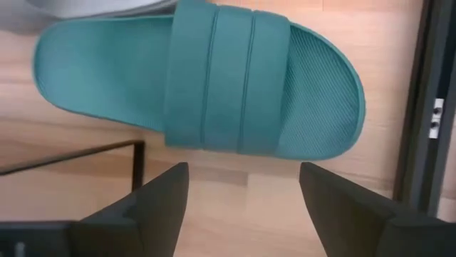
> From the hand camera, give the teal slide's vertical offset from the gripper centerline. A rough figure will do.
37mm up.
> to reach the teal slide do the jaws go right? (Y/N)
N.
> Estimate how much forward motion is left before the fingertips come level with the teal slide. A rough figure will do.
Approximately 49mm.
